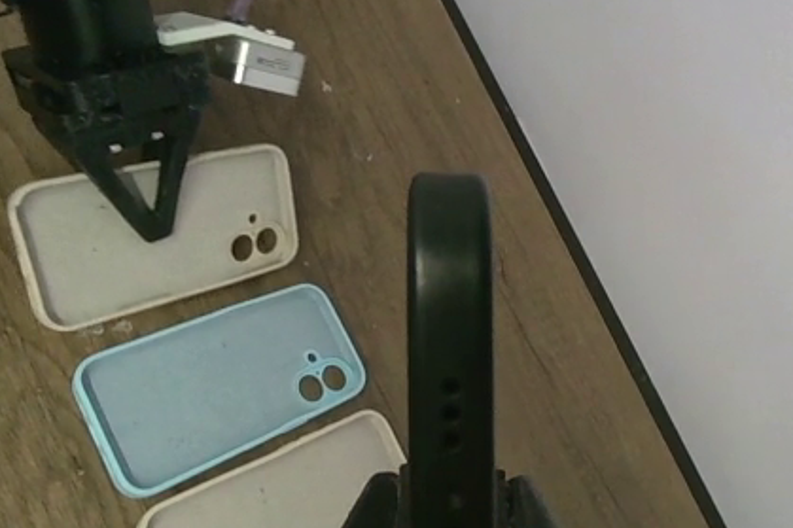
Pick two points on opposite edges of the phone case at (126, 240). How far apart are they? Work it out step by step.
Real span ~ 15.3 cm
Edges: (19, 264), (292, 203)
Span in pixels = sqrt((292 - 19)**2 + (264 - 203)**2) = 280 px
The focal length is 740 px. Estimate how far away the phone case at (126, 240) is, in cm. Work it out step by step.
Depth = focal length * real span / span in pixels = 740 * 15.3 / 280 = 40.4 cm
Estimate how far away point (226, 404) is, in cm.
39.9
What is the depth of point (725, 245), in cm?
56.1
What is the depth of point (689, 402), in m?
0.614
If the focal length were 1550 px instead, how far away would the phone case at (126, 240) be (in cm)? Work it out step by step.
Depth = focal length * real span / span in pixels = 1550 * 15.3 / 280 = 84.7 cm
